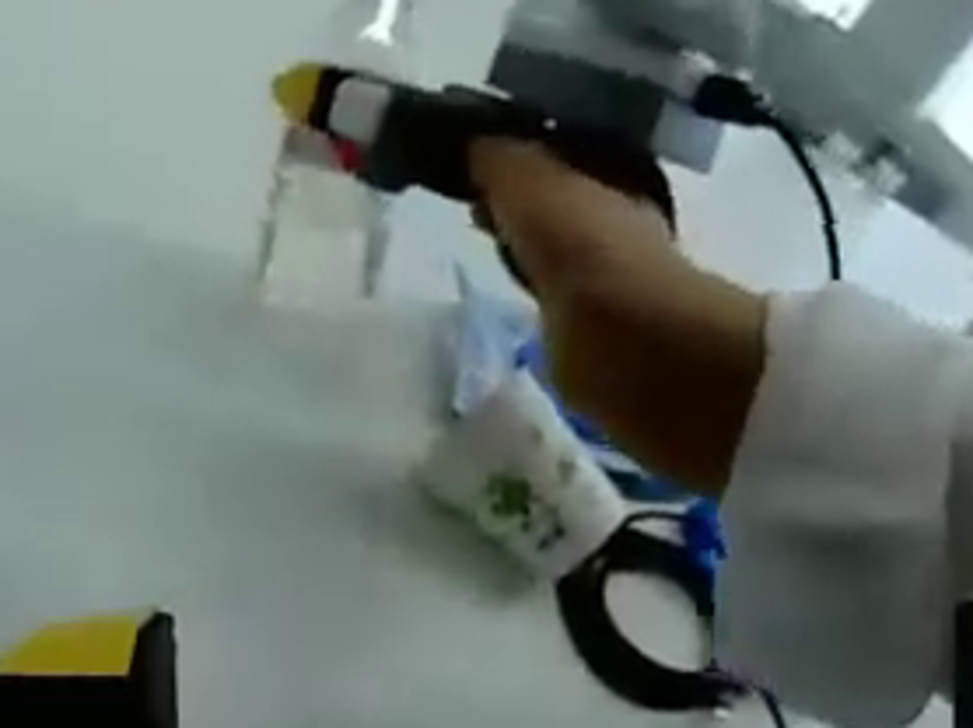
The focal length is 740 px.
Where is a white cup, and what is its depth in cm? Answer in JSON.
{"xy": [509, 463], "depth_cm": 30.8}
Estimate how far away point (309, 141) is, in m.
0.297
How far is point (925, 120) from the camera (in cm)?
274.2
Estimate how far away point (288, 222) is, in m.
0.321
